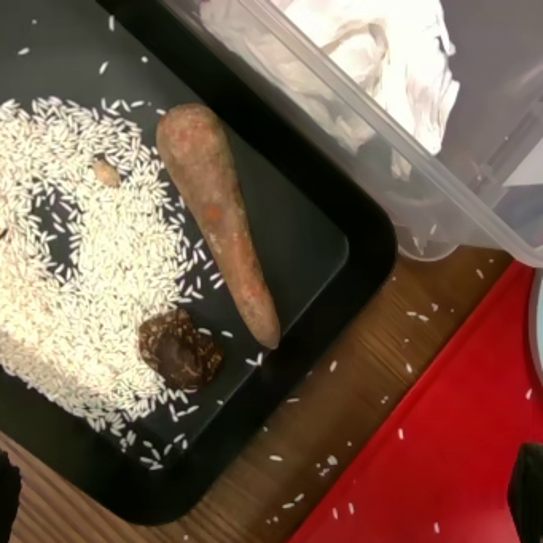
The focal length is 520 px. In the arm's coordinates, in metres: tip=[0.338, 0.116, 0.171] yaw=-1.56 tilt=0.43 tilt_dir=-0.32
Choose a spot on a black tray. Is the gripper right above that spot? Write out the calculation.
Black tray: at (320, 228)
Going straight down, the gripper lands at: (212, 337)
Error right in the image ≈ 0.059 m
Error up in the image ≈ 0.056 m
Image right, in the arm's axes = (cos(yaw), sin(yaw)) = (cos(-1.56), sin(-1.56)) = (0.011, -1.000)
Image up, in the arm's axes = (-sin(yaw), cos(yaw)) = (1.000, 0.011)
Move = error right * image right + error up * image up = 0.059 * (0.011, -1.000) + 0.056 * (1.000, 0.011) = (0.057, -0.058) m
Target = tip + move = (0.338, 0.116) + (0.057, -0.058) = (0.395, 0.058) m
Distance to move = sqrt(0.057^2 + (-0.058)^2) = 0.081 m
Lined up (within 0.02 m)? 0.081 >= 0.02, so no
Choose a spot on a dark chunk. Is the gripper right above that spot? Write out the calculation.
Dark chunk: at (179, 351)
Going straight down, the gripper lands at: (212, 337)
Error right in the image ≈ -0.016 m
Error up in the image ≈ -0.004 m
Image right, in the arm's axes = (cos(yaw), sin(yaw)) = (cos(-1.56), sin(-1.56)) = (0.011, -1.000)
Image up, in the arm's axes = (-sin(yaw), cos(yaw)) = (1.000, 0.011)
Move = error right * image right + error up * image up = -0.016 * (0.011, -1.000) + (-0.004) * (1.000, 0.011) = (-0.004, 0.016) m
Target = tip + move = (0.338, 0.116) + (-0.004, 0.016) = (0.334, 0.132) m
Distance to move = sqrt((-0.004)^2 + 0.016^2) = 0.016 m
Lined up (within 0.02 m)? 0.016 < 0.02, so yes
